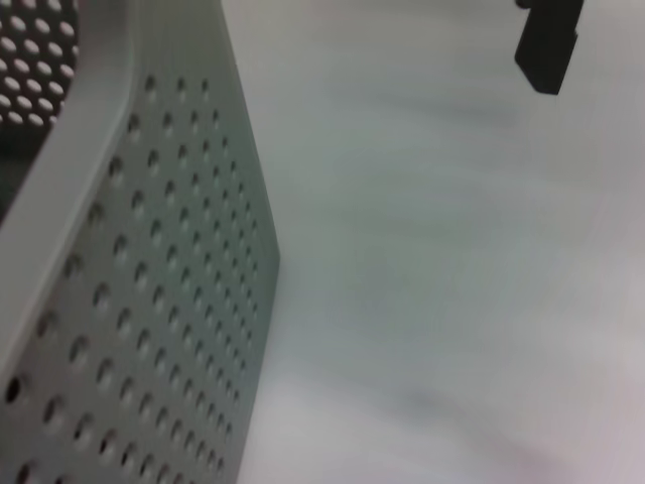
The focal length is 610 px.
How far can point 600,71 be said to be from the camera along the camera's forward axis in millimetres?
292

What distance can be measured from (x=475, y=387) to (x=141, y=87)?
0.16m

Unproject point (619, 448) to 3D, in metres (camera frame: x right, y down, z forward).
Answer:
(0.101, 0.067, 0.207)

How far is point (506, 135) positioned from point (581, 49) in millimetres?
65

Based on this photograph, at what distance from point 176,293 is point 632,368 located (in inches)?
6.60

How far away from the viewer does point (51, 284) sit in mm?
80

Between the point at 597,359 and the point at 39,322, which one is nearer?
the point at 39,322

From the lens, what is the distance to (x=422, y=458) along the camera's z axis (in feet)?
0.69

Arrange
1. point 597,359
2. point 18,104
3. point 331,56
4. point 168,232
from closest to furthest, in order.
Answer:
point 168,232 < point 597,359 < point 18,104 < point 331,56

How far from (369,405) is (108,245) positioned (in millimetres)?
139

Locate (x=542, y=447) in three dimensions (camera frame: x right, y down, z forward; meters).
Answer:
(0.077, 0.068, 0.210)

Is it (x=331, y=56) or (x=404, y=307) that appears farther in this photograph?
(x=331, y=56)

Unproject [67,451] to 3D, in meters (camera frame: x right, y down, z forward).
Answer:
(-0.041, 0.034, 0.102)

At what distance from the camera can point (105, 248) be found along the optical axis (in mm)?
107

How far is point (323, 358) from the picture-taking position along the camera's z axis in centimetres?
23.3

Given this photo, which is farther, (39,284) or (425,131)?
(425,131)

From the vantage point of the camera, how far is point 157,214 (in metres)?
0.13

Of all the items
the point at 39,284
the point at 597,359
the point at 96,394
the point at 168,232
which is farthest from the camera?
the point at 597,359

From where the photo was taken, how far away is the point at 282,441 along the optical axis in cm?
21.9

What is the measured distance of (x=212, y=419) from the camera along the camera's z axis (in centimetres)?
17.0

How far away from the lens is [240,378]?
7.66 inches

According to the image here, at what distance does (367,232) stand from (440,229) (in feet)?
0.10

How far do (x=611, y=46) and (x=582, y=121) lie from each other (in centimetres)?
5.1
